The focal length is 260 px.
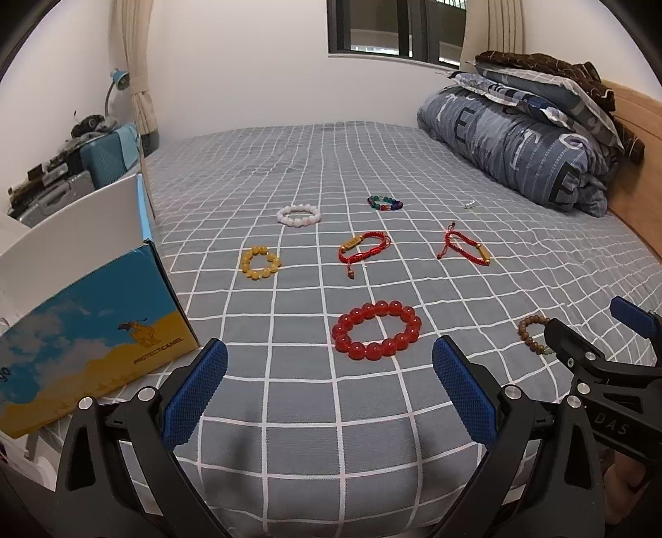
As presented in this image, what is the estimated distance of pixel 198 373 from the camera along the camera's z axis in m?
0.080

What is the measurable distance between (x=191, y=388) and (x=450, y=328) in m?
0.218

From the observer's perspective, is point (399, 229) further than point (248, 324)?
Yes

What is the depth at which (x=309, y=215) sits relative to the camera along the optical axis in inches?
16.17

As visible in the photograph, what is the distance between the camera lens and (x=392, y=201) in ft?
1.519

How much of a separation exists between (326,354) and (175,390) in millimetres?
143

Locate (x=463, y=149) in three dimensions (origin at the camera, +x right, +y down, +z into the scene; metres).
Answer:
(0.530, -0.484, 0.820)

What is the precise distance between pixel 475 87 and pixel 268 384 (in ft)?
3.665

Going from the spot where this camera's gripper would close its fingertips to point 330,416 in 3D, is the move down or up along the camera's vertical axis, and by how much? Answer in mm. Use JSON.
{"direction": "down", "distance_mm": 62}

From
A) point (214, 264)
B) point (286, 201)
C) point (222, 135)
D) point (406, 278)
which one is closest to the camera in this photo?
point (406, 278)

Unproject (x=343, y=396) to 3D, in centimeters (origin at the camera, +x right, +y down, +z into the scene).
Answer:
(1.0, 8.8, 16.4)

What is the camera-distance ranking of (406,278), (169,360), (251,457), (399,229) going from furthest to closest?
(399,229) → (406,278) → (169,360) → (251,457)

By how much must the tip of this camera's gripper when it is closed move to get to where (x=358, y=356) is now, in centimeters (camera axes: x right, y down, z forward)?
(2.4, 3.2, 6.2)

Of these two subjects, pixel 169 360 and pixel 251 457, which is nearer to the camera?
pixel 251 457

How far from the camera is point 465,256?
0.309 m

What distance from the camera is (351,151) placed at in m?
0.852

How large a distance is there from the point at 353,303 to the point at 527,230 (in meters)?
0.392

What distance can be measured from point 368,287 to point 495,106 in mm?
889

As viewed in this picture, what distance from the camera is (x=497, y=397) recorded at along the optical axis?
62mm

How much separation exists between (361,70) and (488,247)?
1126 millimetres

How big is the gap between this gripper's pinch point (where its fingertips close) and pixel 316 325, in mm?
96

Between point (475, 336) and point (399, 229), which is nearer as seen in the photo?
point (475, 336)

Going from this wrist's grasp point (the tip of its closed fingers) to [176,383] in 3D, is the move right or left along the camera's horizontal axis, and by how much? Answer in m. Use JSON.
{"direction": "left", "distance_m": 0.053}

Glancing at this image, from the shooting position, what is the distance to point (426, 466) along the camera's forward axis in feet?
0.386

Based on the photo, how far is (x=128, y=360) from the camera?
155 millimetres

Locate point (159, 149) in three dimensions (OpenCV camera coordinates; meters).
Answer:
(-0.899, -0.647, 1.010)

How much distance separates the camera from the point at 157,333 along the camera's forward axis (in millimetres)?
168
